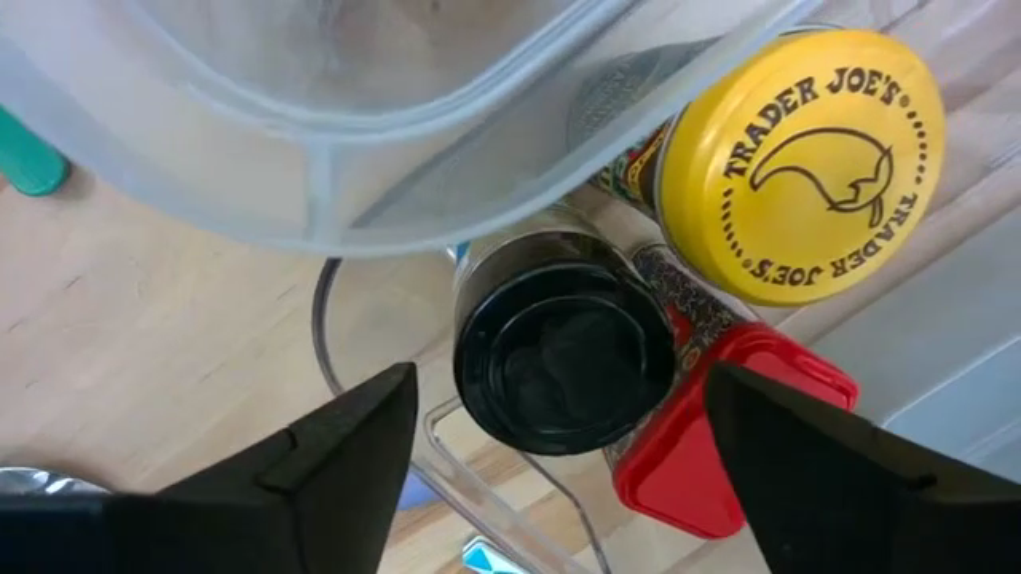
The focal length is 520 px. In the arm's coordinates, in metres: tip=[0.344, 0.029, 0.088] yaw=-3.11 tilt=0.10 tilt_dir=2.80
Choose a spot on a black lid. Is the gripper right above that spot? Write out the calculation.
Black lid: pixel (562, 362)
Where the gripper would land: (562, 382)
Offset right in the picture ≈ -0.001 m
Offset up in the picture ≈ 0.007 m
Picture right, in the arm's axes = (cos(yaw), sin(yaw)) = (cos(-3.11), sin(-3.11)) = (-1.000, -0.032)
Picture up, in the arm's axes = (-sin(yaw), cos(yaw)) = (0.032, -1.000)
Move = offset right × picture right + offset up × picture up = -0.001 × (-1.000, -0.032) + 0.007 × (0.032, -1.000) = (0.001, -0.007) m
Target = tip + move = (0.344, 0.029) + (0.001, -0.007) = (0.345, 0.022) m
Distance to move = √(0.001² + (-0.007)²) = 0.007 m
Lined up (within 0.02 m)? 0.007 < 0.02, so yes
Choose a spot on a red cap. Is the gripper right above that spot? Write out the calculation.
Red cap: pixel (678, 469)
Where the gripper would land: (562, 382)
Offset right in the picture ≈ 0.041 m
Offset up in the picture ≈ -0.048 m
Picture right, in the arm's axes = (cos(yaw), sin(yaw)) = (cos(-3.11), sin(-3.11)) = (-1.000, -0.032)
Picture up, in the arm's axes = (-sin(yaw), cos(yaw)) = (0.032, -1.000)
Move = offset right × picture right + offset up × picture up = 0.041 × (-1.000, -0.032) + (-0.048) × (0.032, -1.000) = (-0.043, 0.047) m
Target = tip + move = (0.344, 0.029) + (-0.043, 0.047) = (0.301, 0.076) m
Distance to move = √((-0.043)² + 0.047²) = 0.064 m
Lined up (within 0.02 m)? 0.064 ≥ 0.02, so no
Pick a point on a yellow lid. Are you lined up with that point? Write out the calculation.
Yellow lid: pixel (798, 165)
Where the gripper would land: (562, 382)
Offset right in the picture ≈ 0.038 m
Offset up in the picture ≈ 0.046 m
Picture right, in the arm's axes = (cos(yaw), sin(yaw)) = (cos(-3.11), sin(-3.11)) = (-1.000, -0.032)
Picture up, in the arm's axes = (-sin(yaw), cos(yaw)) = (0.032, -1.000)
Move = offset right × picture right + offset up × picture up = 0.038 × (-1.000, -0.032) + 0.046 × (0.032, -1.000) = (-0.037, -0.047) m
Target = tip + move = (0.344, 0.029) + (-0.037, -0.047) = (0.307, -0.018) m
Distance to move = √((-0.037)² + (-0.047)²) = 0.060 m
Lined up (within 0.02 m)? 0.060 ≥ 0.02, so no
